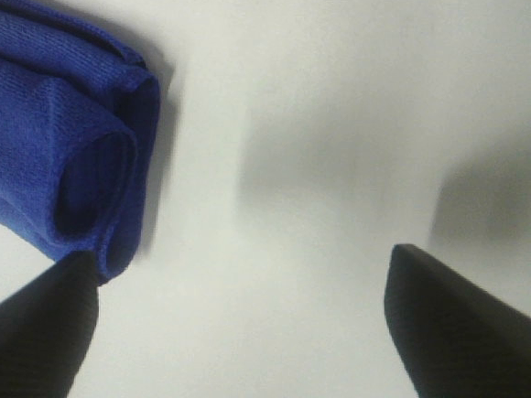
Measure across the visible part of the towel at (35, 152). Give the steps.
True size ≈ 9.0 cm
Edges: (22, 237), (57, 12)
Size in pixels = √((57 - 22)² + (237 - 12)²) = 228 px
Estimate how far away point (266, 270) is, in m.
0.18
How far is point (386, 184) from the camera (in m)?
0.15
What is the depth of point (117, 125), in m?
0.15
